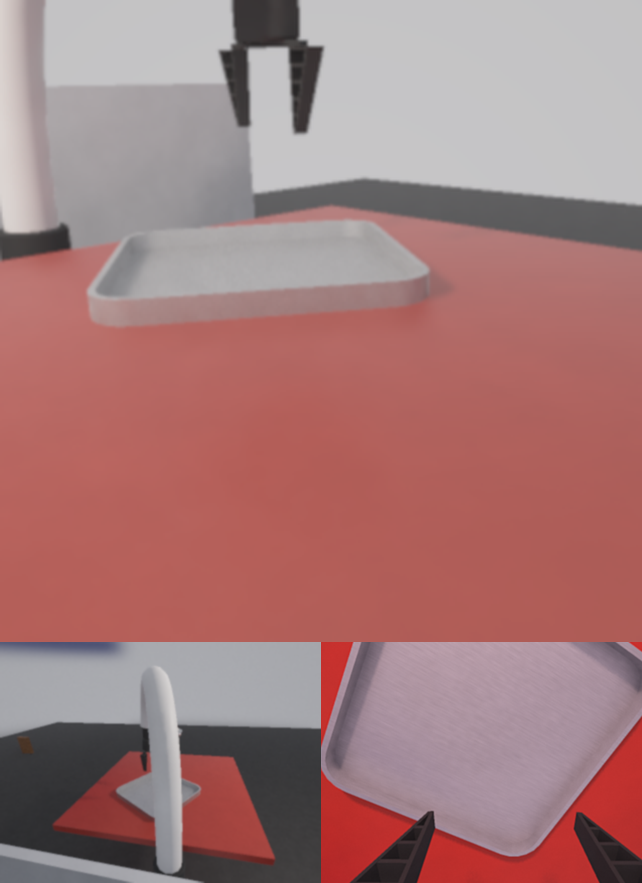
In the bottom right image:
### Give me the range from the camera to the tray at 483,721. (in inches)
11 inches.

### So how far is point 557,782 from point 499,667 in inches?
7 inches.

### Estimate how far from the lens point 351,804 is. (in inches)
13 inches.

